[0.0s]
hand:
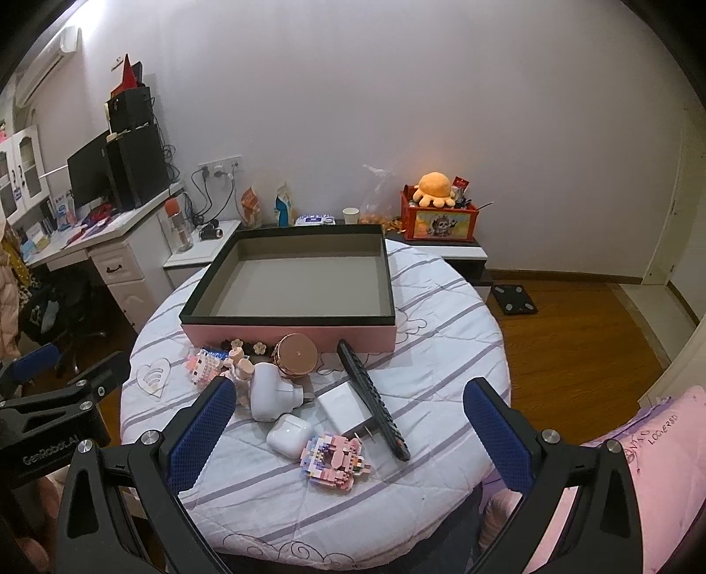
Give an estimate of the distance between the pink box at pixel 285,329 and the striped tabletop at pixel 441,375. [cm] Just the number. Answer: 19.0
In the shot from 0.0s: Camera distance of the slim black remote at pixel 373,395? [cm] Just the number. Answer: 25.1
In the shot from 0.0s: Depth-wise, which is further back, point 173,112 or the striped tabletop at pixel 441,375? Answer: point 173,112
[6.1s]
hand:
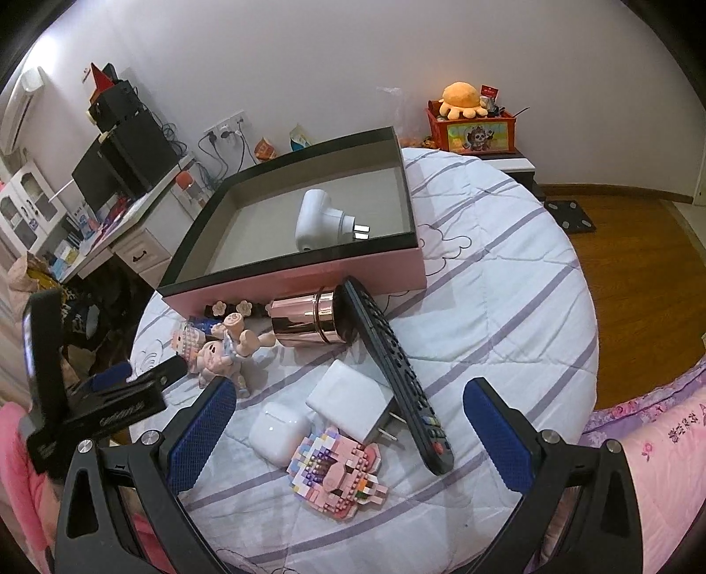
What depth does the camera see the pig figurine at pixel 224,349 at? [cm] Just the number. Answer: 20.5
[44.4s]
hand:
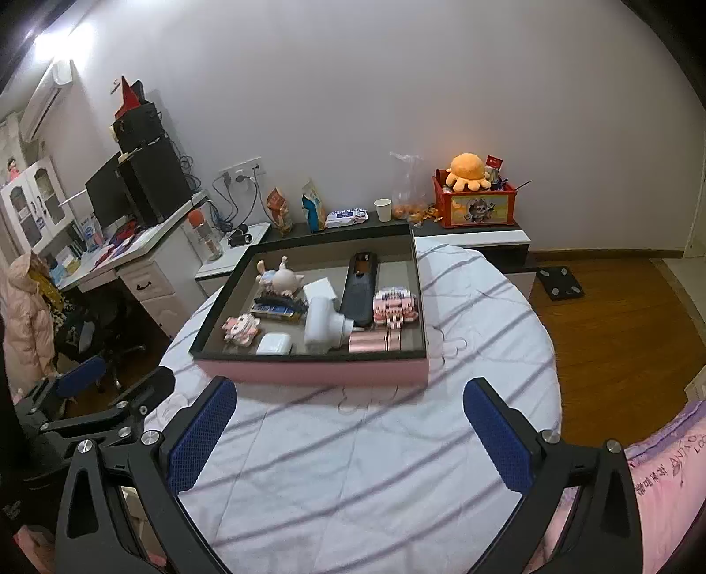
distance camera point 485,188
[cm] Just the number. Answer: 90.3
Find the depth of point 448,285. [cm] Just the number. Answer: 35.9
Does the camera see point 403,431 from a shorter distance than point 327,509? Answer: no
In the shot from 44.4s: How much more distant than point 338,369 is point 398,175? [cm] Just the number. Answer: 78.6
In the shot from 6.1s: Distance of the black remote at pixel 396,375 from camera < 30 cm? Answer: yes
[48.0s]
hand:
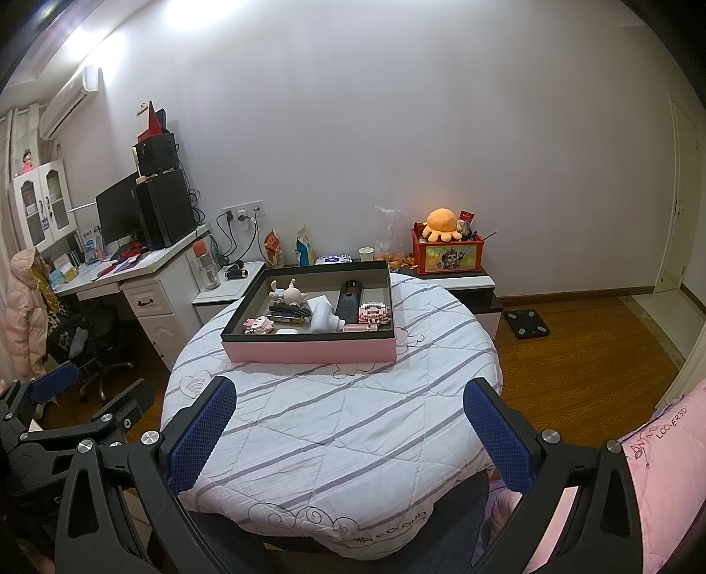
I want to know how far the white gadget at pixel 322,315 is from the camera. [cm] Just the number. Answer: 43.4
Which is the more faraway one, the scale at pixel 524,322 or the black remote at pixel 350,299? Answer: scale
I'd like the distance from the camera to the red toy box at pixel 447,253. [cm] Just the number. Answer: 118.2
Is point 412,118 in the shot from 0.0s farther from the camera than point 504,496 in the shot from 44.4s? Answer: yes
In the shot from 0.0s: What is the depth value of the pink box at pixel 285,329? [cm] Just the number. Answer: 31.0
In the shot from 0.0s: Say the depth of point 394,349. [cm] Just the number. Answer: 33.3
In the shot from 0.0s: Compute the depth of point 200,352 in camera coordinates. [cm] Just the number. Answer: 30.9
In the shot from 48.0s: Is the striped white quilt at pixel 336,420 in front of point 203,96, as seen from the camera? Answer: yes
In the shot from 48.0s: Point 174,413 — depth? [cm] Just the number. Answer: 34.1
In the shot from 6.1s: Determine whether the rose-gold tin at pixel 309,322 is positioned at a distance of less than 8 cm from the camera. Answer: no
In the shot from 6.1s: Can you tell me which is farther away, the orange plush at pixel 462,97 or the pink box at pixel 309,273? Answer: orange plush
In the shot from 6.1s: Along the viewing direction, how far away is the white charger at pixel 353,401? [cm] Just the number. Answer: 16.2
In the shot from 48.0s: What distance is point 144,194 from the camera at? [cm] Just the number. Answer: 95.4
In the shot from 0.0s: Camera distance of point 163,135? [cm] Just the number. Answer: 97.7
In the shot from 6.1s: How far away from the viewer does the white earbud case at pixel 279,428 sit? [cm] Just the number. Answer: 16.8
